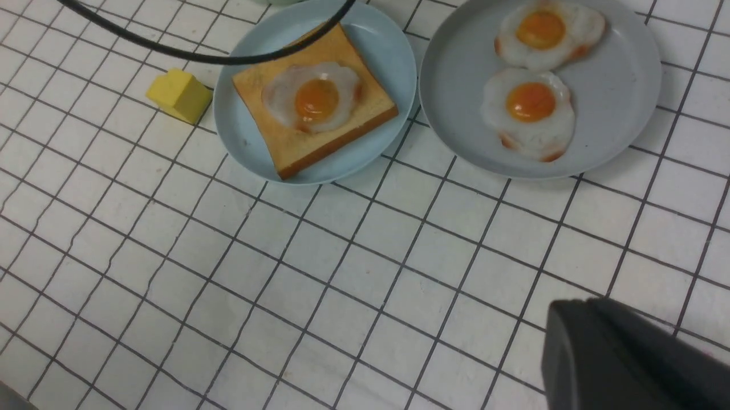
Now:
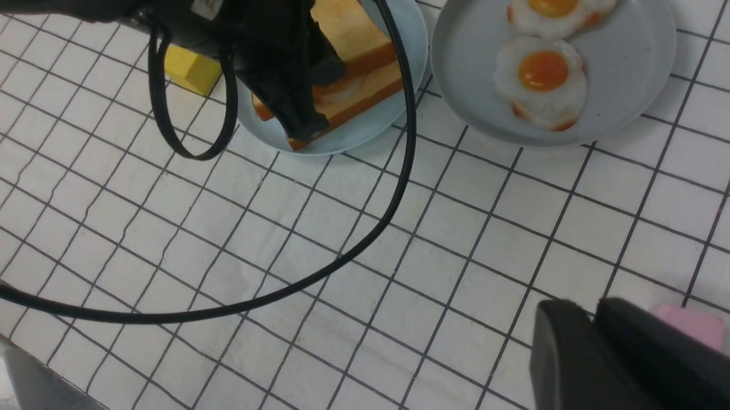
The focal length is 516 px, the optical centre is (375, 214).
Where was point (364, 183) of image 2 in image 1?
[353, 212]
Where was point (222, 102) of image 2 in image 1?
[211, 131]
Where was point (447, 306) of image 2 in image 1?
[437, 339]
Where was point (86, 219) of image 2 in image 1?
[71, 249]
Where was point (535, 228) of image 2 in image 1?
[524, 259]
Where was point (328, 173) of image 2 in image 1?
[316, 203]
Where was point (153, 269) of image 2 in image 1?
[139, 300]
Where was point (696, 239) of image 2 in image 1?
[685, 271]
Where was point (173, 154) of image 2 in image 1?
[161, 182]
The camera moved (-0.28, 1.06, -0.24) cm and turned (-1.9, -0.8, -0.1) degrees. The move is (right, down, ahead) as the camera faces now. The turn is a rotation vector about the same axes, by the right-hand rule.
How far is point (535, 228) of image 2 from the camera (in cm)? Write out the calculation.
Match in image 1: (524, 259)
Lens distortion: small
Without the rotation = (524, 259) rotated by (1.9, 0.8, 0.1) degrees = (531, 242)
Shift in y = 242 - 228 = 14 px
Pixels from centre = 242 - 214 = 28 px
Depth = (focal length * move down - pixels from centre * move ahead) / shift = (516 * 1.06 - 28 * (-0.24)) / 14 = (546.96 - (-6.72)) / 14 = 553.68 / 14 = 39.5 cm
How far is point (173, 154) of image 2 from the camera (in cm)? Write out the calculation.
Match in image 1: (161, 182)
Lens distortion: small
Without the rotation = (161, 182) rotated by (1.9, 0.8, 0.1) degrees = (169, 165)
Shift in y = 165 - 154 = 11 px
Pixels from centre = 165 - 214 = -49 px
Depth = (focal length * move down - pixels from centre * move ahead) / shift = (516 * 1.06 - (-49) * (-0.24)) / 11 = (546.96 - 11.76) / 11 = 535.2 / 11 = 48.7 cm
